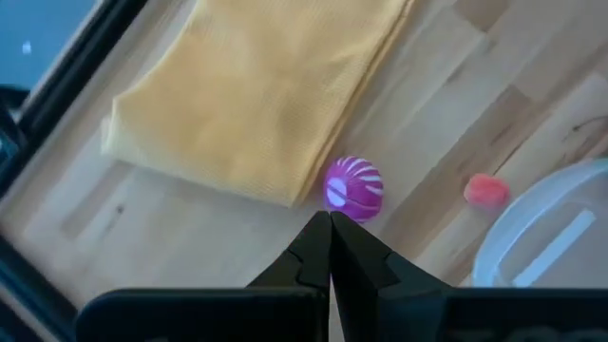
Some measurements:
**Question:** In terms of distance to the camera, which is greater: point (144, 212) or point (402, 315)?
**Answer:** Point (144, 212)

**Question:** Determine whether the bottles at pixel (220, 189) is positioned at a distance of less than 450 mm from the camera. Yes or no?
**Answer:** I don't see any bottles in this image.

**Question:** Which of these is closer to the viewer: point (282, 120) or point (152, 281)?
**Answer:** Point (282, 120)

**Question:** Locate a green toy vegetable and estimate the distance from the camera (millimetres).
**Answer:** I can't find the green toy vegetable in this picture.

